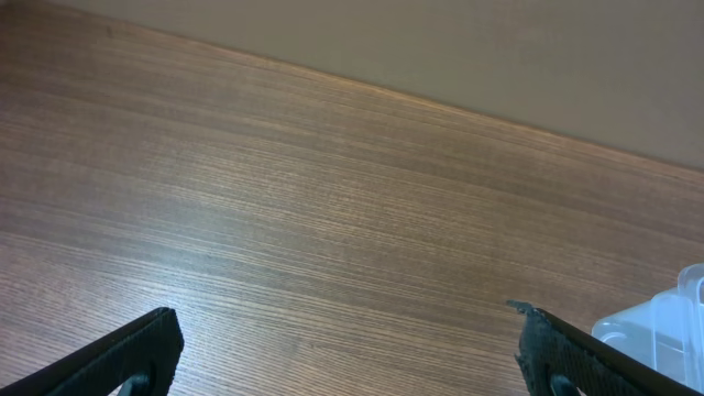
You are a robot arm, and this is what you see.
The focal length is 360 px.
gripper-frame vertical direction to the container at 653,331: down
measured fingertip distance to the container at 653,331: 0.298 m
